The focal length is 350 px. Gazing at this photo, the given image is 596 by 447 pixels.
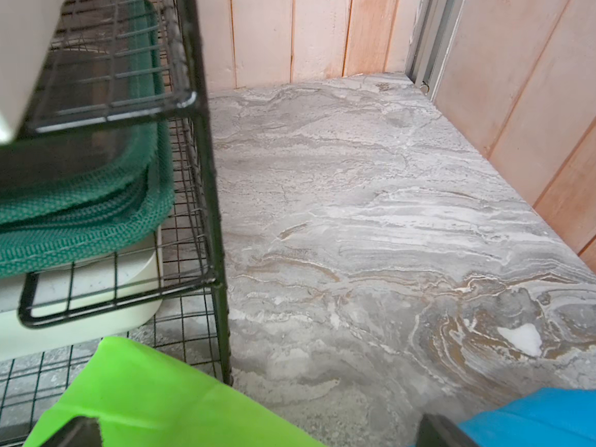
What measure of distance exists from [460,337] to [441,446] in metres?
0.141

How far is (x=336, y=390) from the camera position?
0.184 m

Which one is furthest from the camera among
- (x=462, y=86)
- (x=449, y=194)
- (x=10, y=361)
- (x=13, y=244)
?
(x=462, y=86)

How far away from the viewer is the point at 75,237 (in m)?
0.115

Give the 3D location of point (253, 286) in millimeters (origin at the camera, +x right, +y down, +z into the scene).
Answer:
(-31, 40, 229)

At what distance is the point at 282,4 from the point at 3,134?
41.9 centimetres

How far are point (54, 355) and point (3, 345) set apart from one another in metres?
0.026

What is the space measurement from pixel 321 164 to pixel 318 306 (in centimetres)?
15.0

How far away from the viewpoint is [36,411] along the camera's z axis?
0.166 meters

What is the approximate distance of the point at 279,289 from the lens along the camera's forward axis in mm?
228

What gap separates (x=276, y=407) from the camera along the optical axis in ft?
0.587

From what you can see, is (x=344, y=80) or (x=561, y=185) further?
(x=344, y=80)

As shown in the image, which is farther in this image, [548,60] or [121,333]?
[548,60]

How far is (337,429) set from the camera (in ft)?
0.560

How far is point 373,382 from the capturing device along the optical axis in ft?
0.620

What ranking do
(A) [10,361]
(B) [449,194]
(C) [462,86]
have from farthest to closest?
(C) [462,86], (B) [449,194], (A) [10,361]

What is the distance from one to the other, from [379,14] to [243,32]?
0.567 ft

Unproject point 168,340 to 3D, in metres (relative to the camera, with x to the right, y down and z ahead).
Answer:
(-0.078, 0.065, 0.197)

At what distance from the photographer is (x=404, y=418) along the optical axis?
17.7 centimetres

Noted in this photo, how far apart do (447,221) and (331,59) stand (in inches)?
11.24

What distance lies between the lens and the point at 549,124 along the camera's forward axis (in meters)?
0.331

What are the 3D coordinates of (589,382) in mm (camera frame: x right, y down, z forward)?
(157, 81, 201)

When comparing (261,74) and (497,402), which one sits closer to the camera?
(497,402)
